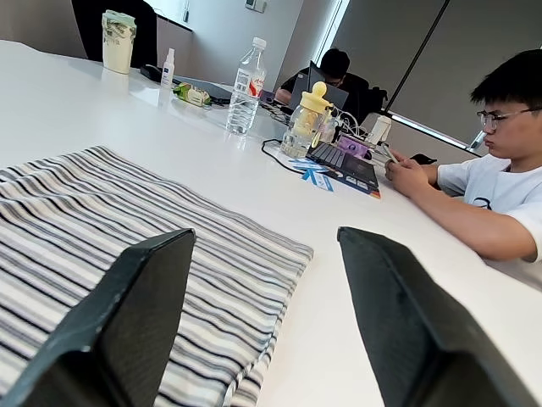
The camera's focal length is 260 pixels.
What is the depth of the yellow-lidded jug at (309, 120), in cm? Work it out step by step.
Physical size ≈ 7.7 cm
Endpoints: (294, 113), (319, 126)
Size in pixels = sqrt((319 - 294)^2 + (126 - 113)^2) = 28 px
Depth = focal length * physical size / size in pixels = 260 * 7.7 / 28 = 71.5 cm
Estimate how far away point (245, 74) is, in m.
0.634
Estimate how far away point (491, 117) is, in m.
0.677
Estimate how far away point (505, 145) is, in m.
0.676
